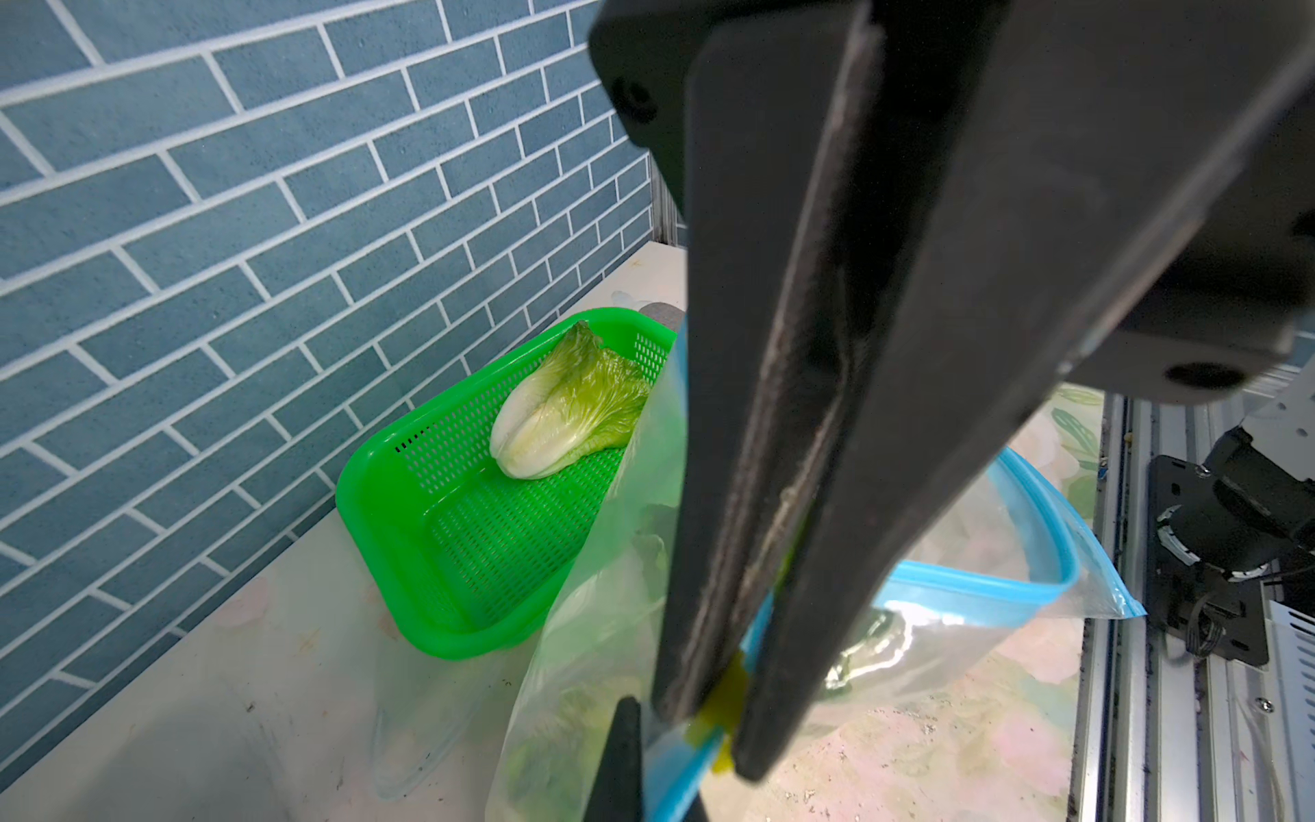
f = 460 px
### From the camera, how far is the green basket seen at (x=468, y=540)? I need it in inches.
Around 19.2in.

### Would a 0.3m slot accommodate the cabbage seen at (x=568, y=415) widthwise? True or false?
true

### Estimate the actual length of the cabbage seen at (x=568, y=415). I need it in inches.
Probably 6.5in.

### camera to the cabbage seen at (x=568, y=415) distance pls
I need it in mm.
Roughly 483mm from the viewpoint.

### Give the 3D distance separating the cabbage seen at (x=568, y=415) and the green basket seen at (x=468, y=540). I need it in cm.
Close to 16.3cm.

